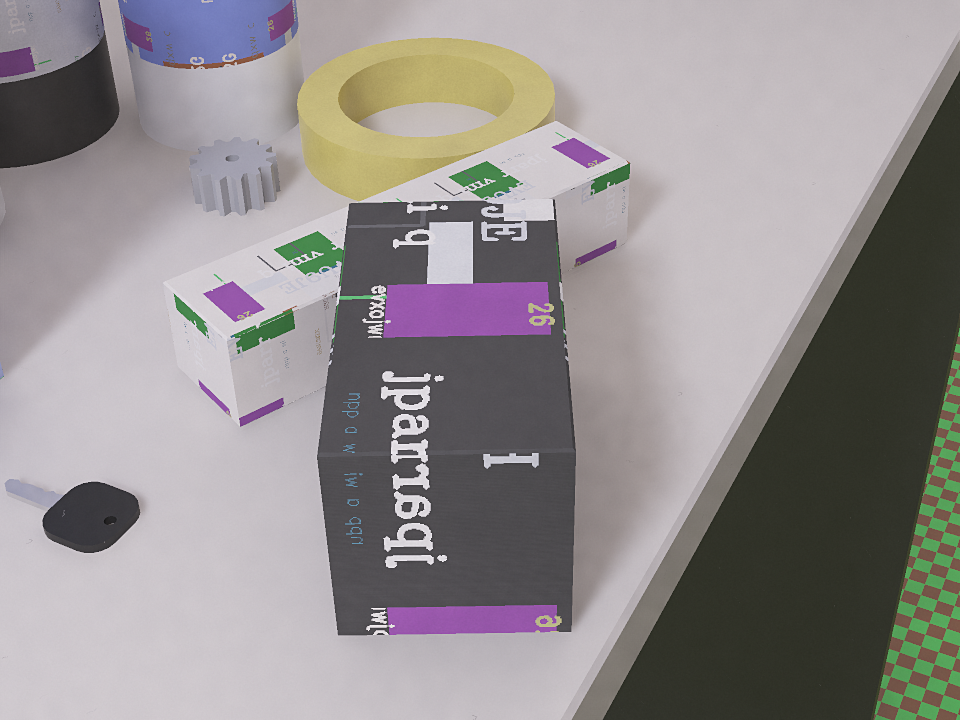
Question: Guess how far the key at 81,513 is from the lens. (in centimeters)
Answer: 46.1 cm

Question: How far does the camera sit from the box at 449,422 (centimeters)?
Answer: 38.9 cm

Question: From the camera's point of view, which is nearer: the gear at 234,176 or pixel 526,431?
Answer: pixel 526,431

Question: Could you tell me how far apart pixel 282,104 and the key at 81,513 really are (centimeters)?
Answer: 25.1 cm

